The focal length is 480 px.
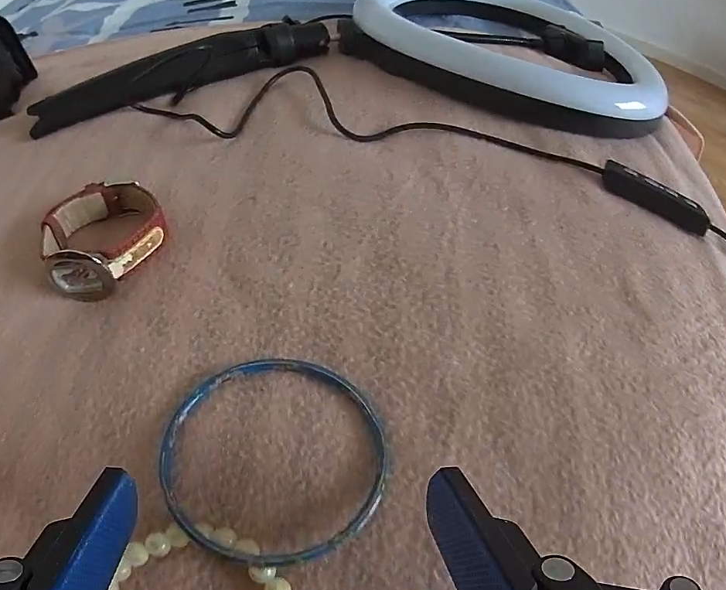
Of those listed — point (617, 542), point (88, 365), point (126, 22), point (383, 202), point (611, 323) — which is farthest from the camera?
point (126, 22)

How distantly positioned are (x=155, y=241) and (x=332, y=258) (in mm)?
73

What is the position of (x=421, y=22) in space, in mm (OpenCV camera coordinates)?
(59, -236, 363)

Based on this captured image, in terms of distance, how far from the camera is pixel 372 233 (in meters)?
0.199

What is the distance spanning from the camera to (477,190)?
0.220 m

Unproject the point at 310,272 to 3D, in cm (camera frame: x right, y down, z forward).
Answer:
(-2.0, -0.9, 18.5)

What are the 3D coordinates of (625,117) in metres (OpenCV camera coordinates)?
(0.168, -0.113, 0.252)

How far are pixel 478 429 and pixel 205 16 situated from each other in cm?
44.7

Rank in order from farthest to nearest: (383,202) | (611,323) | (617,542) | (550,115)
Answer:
(550,115) > (383,202) > (611,323) > (617,542)

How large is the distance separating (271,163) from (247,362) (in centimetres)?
11.2

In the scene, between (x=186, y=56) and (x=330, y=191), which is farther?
(x=186, y=56)

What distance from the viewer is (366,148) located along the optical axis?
236 mm

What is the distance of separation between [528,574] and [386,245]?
143mm

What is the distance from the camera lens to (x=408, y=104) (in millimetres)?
264

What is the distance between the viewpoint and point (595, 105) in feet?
0.808

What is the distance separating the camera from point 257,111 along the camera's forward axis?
25.7 cm

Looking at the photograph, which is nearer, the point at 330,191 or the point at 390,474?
the point at 390,474

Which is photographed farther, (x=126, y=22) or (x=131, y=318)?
(x=126, y=22)

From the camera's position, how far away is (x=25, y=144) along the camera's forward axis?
0.250 m

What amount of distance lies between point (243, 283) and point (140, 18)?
16.75 inches

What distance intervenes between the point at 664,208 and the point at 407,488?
20.6cm

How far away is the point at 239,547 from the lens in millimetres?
120

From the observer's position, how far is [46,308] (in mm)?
170
